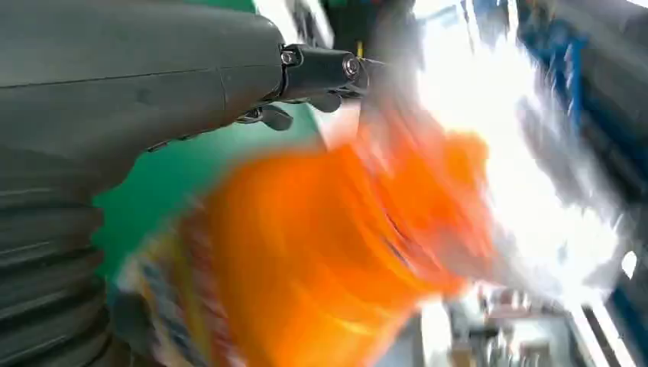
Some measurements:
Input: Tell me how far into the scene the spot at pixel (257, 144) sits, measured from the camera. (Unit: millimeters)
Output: 580 mm
